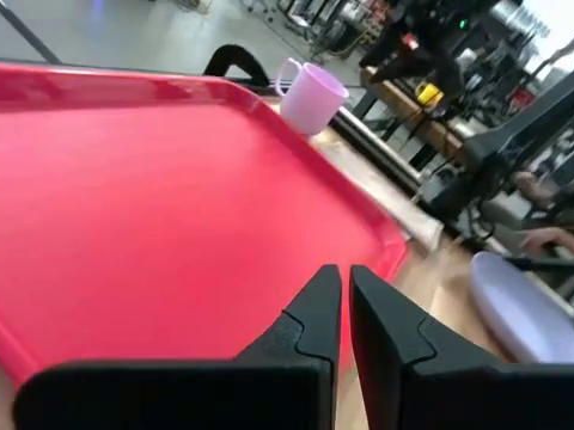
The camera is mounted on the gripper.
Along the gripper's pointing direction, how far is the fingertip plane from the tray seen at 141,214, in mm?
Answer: Close to 197 mm.
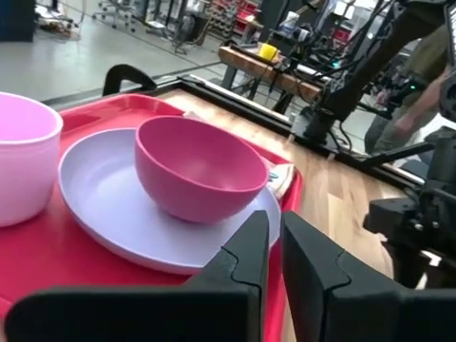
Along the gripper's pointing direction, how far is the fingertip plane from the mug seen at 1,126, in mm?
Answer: Close to 177 mm.
